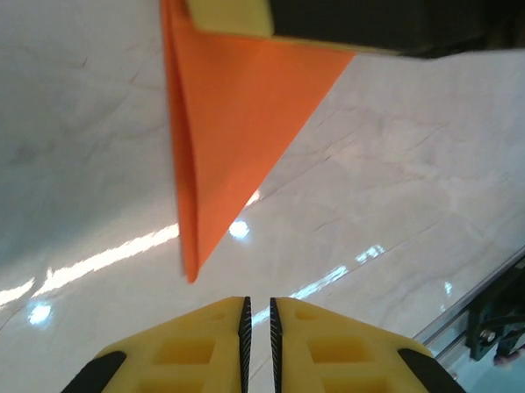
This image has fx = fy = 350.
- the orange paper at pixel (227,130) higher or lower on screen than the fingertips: higher
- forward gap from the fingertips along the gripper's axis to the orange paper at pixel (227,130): 6.2 cm
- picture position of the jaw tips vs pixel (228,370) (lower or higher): higher
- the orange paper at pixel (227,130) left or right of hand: left
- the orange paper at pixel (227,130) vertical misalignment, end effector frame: up 3.2 cm
